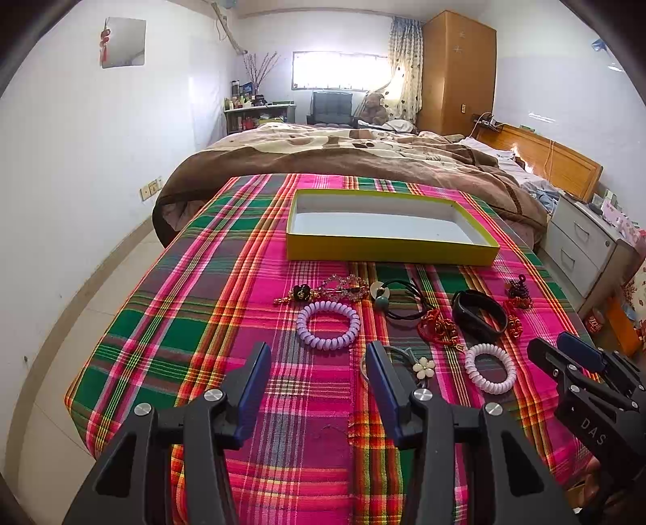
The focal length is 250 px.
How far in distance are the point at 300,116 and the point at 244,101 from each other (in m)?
0.702

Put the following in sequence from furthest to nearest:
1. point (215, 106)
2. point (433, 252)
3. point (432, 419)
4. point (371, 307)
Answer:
point (215, 106), point (433, 252), point (371, 307), point (432, 419)

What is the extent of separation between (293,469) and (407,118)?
3175 millimetres

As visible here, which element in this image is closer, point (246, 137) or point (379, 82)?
point (246, 137)

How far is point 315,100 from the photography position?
2.285 metres

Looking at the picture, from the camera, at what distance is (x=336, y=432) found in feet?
0.459

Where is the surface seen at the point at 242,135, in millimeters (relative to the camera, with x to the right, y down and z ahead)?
(-397, -751, 1066)

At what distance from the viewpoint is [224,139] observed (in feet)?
3.280

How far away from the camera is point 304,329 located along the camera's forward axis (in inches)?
7.83

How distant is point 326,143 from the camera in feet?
3.473

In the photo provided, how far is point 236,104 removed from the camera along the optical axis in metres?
2.133

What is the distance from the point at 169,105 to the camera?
1261mm

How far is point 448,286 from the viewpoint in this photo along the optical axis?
253 millimetres

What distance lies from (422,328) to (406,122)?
293.3 cm

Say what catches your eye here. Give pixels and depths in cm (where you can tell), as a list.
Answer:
- jewelled clip (323, 290): 23.7 cm
- flower hair tie (422, 368)
- black wristband (479, 316)
- purple coil band (328, 325)
- brown blanket (343, 158): 87.1 cm
- pink coil band (489, 368)

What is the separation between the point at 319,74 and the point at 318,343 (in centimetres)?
317.5

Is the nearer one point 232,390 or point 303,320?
point 232,390

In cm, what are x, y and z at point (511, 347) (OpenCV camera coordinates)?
(18.9, 6.5, 18.6)
